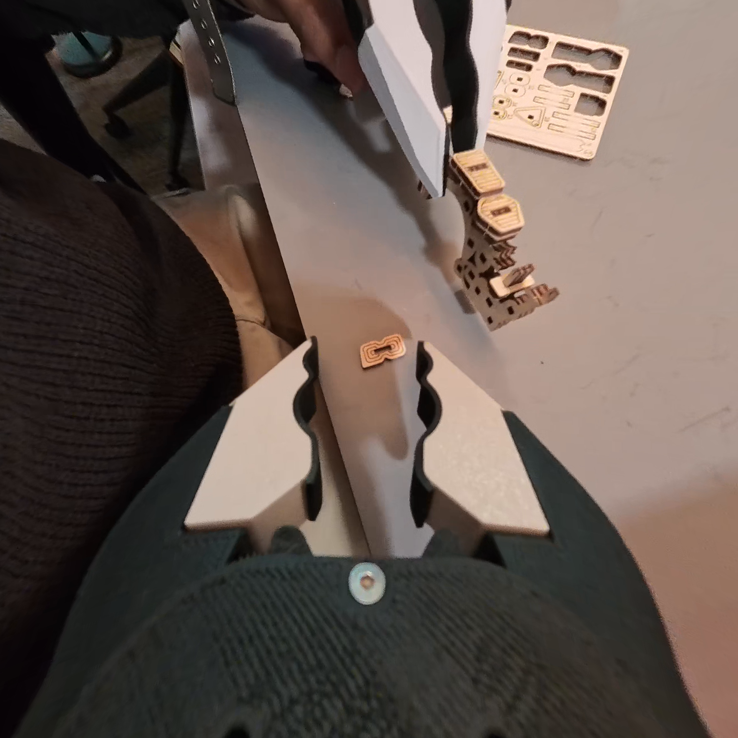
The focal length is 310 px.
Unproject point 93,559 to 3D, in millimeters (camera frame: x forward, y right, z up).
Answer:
(140, -125, -87)

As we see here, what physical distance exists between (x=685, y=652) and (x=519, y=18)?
0.372 m

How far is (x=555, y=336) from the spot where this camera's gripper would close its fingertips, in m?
0.099

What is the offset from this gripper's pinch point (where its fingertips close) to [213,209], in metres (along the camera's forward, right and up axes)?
(0.144, -0.149, 0.138)

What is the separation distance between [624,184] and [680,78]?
3.57 inches

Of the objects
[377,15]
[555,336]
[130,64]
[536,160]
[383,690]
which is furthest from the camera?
[130,64]

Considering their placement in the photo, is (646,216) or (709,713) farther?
(646,216)

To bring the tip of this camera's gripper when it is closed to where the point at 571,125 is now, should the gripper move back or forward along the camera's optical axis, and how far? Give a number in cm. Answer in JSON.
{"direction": "forward", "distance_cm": 3.7}

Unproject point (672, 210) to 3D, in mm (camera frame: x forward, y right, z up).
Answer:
(175, 172, 90)

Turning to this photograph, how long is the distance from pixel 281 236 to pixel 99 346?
108mm

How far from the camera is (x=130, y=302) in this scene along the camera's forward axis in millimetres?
154

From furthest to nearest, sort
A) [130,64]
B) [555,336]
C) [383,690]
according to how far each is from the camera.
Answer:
[130,64] > [555,336] > [383,690]

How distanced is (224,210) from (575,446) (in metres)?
0.337

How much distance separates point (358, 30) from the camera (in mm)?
118

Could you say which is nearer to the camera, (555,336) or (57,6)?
(555,336)

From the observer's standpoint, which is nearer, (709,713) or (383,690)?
(383,690)

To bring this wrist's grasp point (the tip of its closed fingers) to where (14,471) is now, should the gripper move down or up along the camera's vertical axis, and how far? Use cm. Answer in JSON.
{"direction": "down", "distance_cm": 5.4}

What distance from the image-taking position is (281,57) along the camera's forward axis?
220 mm

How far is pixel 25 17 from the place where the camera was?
8.41 inches

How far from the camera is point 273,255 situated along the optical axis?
27.8cm

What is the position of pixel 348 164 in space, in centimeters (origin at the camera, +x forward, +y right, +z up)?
(19.5, -1.3, 12.9)

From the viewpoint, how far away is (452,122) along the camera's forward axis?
0.142 m

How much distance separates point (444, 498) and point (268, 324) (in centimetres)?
23.5

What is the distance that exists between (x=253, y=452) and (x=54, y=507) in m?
0.119

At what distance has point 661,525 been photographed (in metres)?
0.139

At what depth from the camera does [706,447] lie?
146 mm

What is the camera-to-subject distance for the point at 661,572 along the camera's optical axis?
13.5 centimetres
